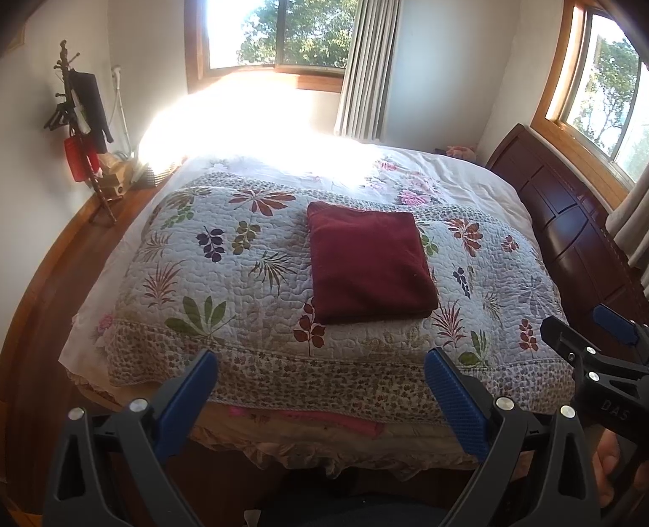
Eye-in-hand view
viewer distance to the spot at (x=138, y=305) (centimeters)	42.9
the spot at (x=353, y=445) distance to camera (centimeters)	54.1
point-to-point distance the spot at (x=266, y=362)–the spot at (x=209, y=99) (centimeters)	230.3
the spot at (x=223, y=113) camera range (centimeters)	189.4
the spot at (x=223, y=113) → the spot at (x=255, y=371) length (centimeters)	224.6
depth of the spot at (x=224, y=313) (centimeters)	47.6
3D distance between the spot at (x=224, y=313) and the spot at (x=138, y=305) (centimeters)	19.2
